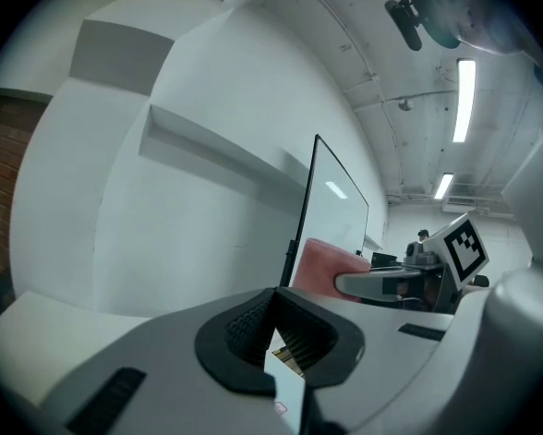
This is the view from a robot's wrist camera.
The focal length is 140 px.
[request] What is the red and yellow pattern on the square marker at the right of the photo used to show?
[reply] The pattern on the square marker is black and white, not red and yellow.
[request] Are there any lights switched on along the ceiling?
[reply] Yes, there are lit strip lights on the ceiling.
[request] What is the depth value of the spot at (x=347, y=209)? Use mm. Number only.
[reply] 968
[request] Report the depth value at the cloth at (x=329, y=266). Use mm. Number only.
[reply] 169
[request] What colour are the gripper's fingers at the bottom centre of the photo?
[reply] The gripper's fingers are black.
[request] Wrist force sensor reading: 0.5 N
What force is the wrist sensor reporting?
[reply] The wrist sensor is reporting a force of 0.5 N.
